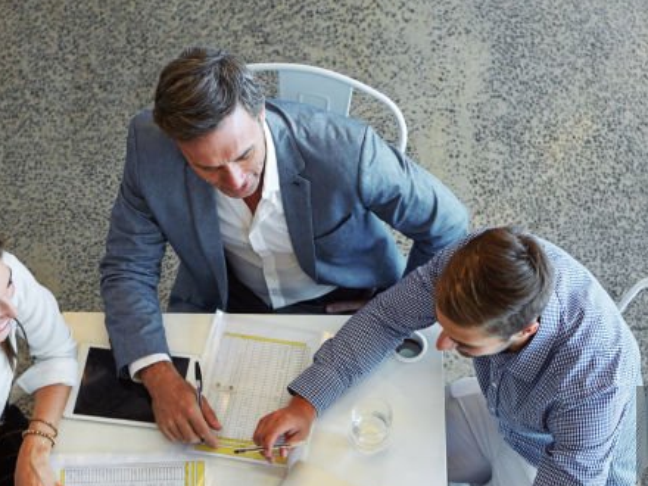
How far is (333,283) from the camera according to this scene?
7.29 ft

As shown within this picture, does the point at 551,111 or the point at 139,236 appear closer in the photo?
the point at 139,236

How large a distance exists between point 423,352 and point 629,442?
0.40m

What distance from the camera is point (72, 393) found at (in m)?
1.93

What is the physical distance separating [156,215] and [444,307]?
2.15ft

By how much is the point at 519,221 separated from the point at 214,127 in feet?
4.22

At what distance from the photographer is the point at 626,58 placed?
3117 mm

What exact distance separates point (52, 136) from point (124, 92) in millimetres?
223

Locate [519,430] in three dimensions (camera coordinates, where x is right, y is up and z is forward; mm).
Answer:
(342, -331, 1923)

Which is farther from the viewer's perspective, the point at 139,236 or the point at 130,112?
the point at 130,112

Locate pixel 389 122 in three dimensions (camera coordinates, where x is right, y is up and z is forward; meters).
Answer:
(0.18, 0.33, 3.04)

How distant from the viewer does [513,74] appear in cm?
311

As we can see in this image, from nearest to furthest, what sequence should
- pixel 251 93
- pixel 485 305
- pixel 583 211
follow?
1. pixel 485 305
2. pixel 251 93
3. pixel 583 211

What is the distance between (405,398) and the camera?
1866 millimetres

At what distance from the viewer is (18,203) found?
9.76ft

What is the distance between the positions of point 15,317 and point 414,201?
0.71 metres

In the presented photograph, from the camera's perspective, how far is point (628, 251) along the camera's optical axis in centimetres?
282

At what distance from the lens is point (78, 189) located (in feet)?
9.78

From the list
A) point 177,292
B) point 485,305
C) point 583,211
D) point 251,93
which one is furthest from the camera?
point 583,211

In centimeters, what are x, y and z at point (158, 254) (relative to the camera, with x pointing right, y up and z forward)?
(-30, -2, 213)

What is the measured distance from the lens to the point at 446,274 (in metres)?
1.65

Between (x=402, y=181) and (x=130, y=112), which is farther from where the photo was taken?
(x=130, y=112)

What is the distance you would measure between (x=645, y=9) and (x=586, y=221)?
755 millimetres
